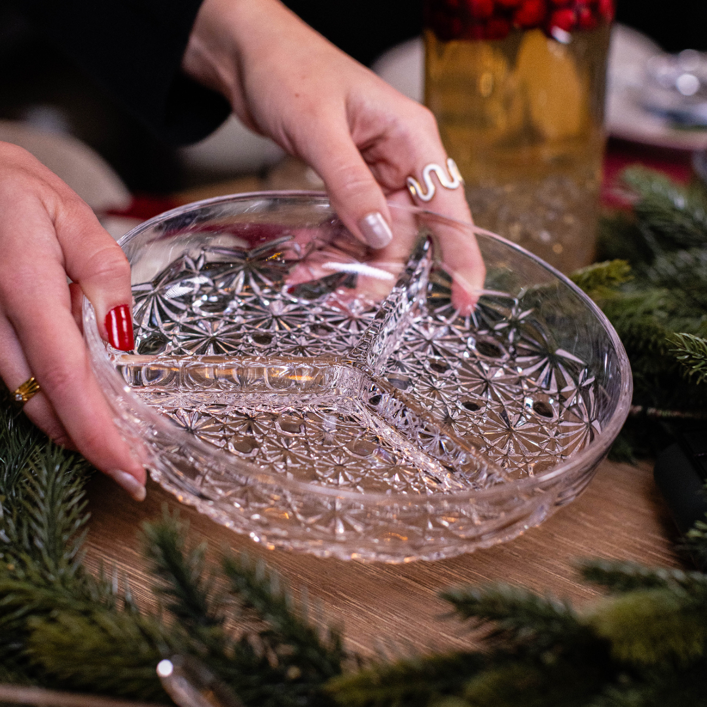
the clear glass snack tray length estimate (cm)	19.0
max dimension of the wavy silver ring at (431, 184) (cm)	2.2
